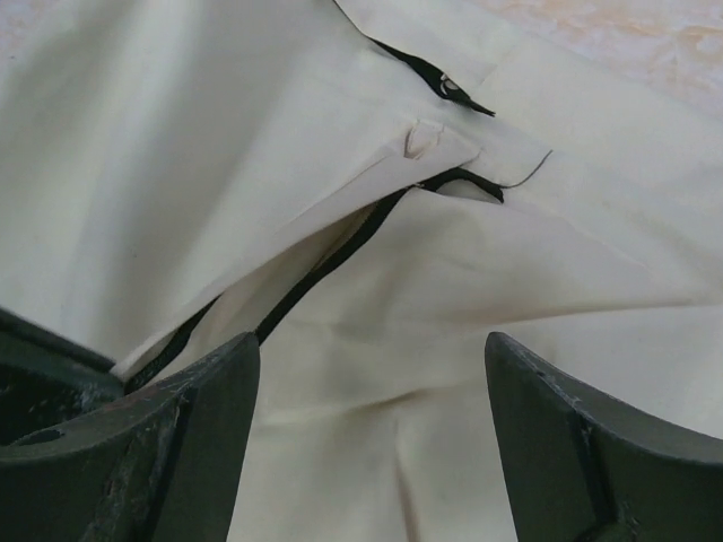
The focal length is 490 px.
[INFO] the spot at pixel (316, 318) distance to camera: 8 inches
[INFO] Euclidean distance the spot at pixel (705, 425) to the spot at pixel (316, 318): 6 inches
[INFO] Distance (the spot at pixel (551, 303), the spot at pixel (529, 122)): 4 inches
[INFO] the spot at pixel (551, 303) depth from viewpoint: 8 inches
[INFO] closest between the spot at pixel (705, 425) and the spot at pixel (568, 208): the spot at pixel (705, 425)
